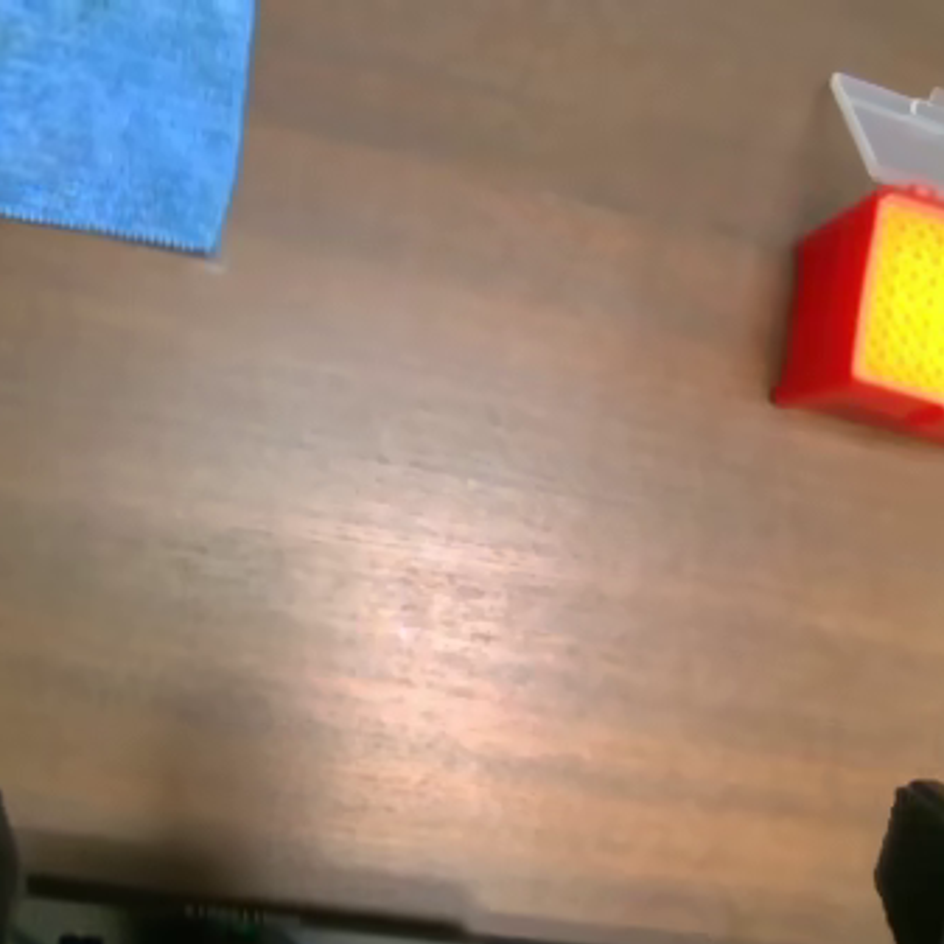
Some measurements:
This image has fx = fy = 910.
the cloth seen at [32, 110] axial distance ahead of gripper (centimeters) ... 30.6
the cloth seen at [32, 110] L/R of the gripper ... left
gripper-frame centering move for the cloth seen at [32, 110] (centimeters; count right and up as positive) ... [-17.5, 5.5]
